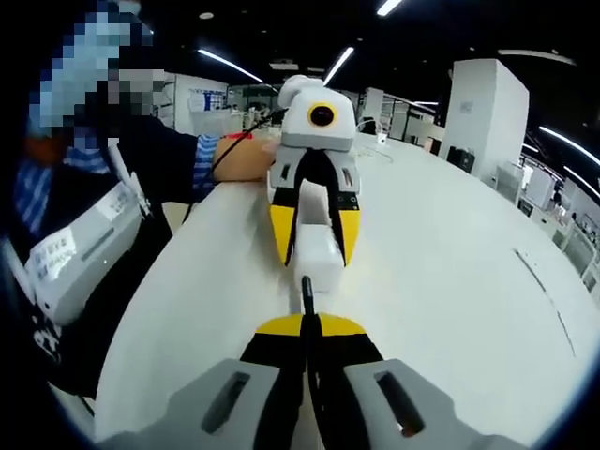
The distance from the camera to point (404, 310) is 0.144 m.
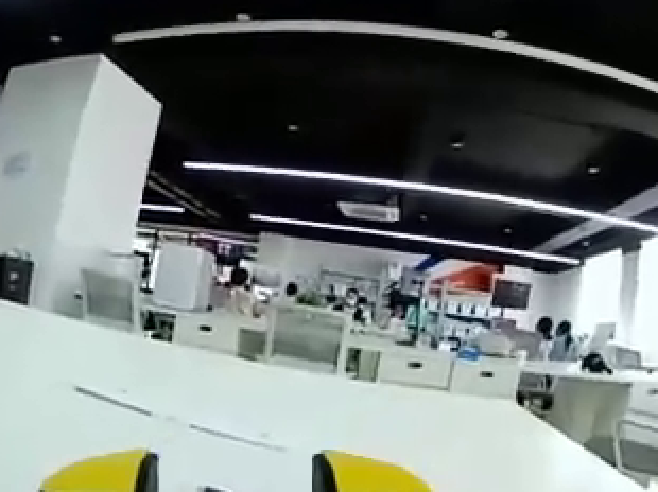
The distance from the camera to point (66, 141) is 2.824 m.
